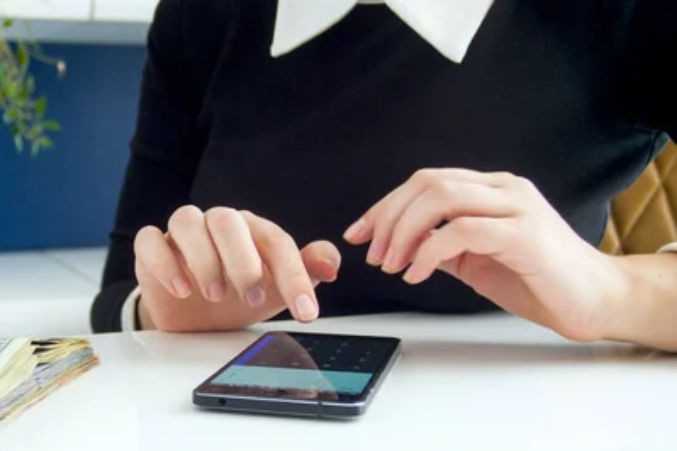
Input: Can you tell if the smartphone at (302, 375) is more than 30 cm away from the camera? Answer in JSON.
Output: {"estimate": true}
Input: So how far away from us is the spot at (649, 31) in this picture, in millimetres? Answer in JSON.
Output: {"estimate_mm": 907}
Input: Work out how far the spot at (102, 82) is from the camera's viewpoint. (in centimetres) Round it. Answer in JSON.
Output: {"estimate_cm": 175}
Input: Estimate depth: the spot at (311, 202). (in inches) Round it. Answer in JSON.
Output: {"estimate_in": 40}
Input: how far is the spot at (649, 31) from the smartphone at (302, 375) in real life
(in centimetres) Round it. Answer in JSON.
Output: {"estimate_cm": 34}
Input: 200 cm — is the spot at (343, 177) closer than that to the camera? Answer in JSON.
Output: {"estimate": true}
